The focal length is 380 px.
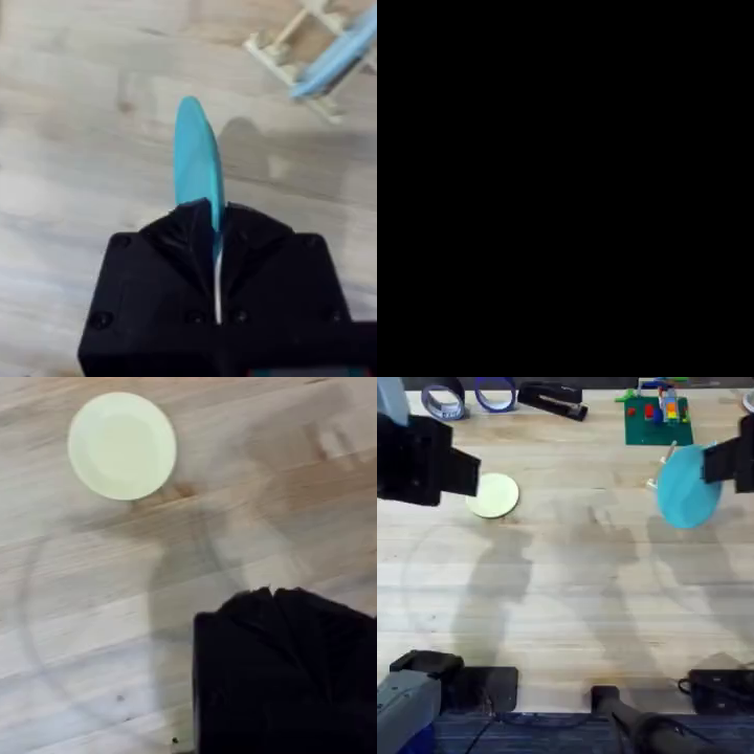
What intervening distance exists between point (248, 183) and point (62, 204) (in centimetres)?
21.1

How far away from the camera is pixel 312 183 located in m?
0.40

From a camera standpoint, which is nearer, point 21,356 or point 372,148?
point 372,148

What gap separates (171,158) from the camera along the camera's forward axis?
41.9 cm

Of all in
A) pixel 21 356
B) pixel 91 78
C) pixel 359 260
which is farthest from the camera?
pixel 21 356

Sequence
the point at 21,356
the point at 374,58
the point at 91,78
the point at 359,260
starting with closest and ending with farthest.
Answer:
the point at 374,58 → the point at 359,260 → the point at 91,78 → the point at 21,356

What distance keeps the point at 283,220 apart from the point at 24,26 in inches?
14.00

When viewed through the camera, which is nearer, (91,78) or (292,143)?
(292,143)

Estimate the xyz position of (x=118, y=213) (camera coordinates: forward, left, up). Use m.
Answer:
(0.435, 0.078, -0.029)

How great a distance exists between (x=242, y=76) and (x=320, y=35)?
0.09m

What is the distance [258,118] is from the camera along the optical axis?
40.3 cm

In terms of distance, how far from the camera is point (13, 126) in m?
0.44

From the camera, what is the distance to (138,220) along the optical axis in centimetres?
43.2

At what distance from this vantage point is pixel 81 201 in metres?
0.44

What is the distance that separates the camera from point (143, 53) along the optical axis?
1.364 feet

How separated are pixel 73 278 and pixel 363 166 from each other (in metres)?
0.34

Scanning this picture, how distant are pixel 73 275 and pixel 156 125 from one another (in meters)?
0.20

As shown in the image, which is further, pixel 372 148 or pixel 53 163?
pixel 53 163

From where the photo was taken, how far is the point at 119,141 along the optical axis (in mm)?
428

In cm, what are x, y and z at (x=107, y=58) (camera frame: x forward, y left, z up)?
(42.2, 8.8, 14.2)

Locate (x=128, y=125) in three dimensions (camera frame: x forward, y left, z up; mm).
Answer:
(425, 66, 70)

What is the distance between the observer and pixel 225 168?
413 millimetres
